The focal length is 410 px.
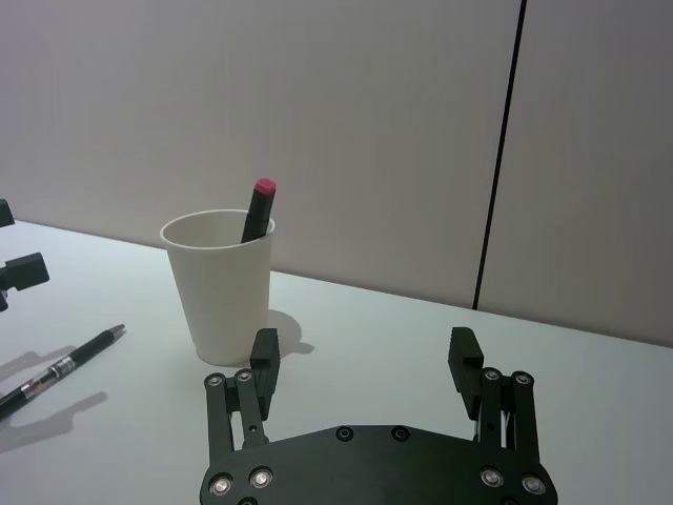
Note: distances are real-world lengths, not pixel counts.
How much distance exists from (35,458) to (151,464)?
0.247ft

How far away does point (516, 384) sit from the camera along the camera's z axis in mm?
143

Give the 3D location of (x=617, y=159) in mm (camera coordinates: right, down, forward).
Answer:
(231, -77, 338)

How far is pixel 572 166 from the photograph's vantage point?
1.157 feet

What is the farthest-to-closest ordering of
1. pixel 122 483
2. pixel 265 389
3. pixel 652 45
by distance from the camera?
pixel 652 45 > pixel 122 483 > pixel 265 389

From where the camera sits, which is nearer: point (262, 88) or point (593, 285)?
point (593, 285)

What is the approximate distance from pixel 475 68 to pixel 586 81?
8.6 cm

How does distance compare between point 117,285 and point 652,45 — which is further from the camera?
point 117,285

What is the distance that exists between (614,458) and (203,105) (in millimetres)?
488

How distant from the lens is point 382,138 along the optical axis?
1.323 feet

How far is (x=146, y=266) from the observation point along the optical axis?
20.34 inches

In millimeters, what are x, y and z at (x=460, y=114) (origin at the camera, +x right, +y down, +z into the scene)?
(109, -124, 369)

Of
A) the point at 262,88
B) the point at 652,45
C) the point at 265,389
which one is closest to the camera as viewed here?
the point at 265,389

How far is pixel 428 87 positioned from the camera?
370mm

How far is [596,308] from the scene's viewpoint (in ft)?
1.29

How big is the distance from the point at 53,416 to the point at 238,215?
0.657 feet

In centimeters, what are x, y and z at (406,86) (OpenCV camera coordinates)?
(6.2, -15.2, 37.6)

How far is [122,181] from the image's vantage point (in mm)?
552

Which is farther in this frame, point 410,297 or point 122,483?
point 410,297

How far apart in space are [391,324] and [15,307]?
0.39 m

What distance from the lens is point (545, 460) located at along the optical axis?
0.27 metres

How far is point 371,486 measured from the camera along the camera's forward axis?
0.330ft

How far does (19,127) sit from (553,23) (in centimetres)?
67.7
